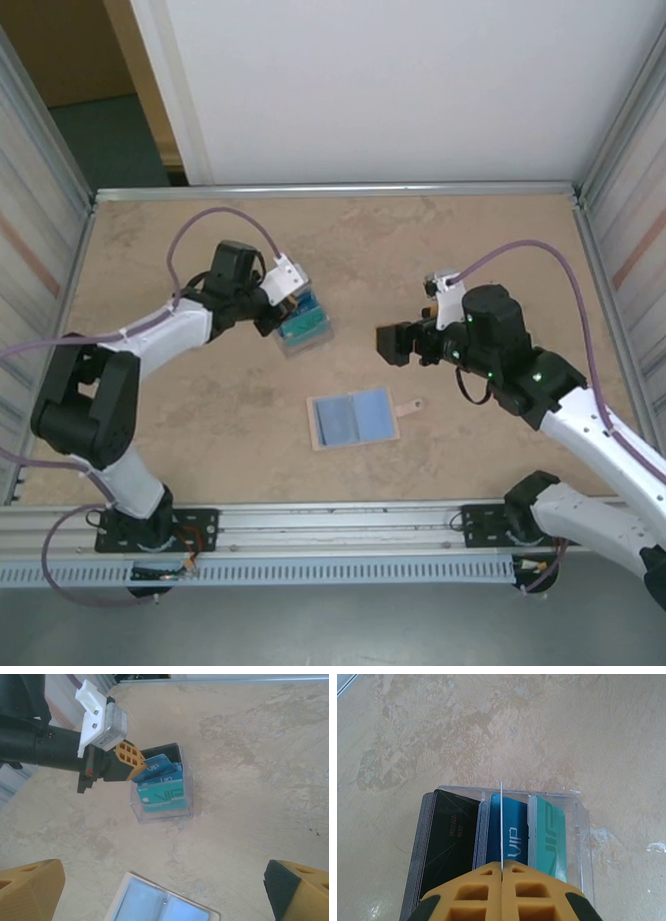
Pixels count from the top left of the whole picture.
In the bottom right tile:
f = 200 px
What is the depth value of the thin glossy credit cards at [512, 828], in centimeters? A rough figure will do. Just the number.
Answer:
14
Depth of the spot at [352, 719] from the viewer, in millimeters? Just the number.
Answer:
283
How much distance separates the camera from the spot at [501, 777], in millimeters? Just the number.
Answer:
211
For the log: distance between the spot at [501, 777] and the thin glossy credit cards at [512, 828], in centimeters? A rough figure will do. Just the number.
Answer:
8
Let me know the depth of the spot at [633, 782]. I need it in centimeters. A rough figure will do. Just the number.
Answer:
18
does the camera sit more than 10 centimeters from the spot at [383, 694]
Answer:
Yes
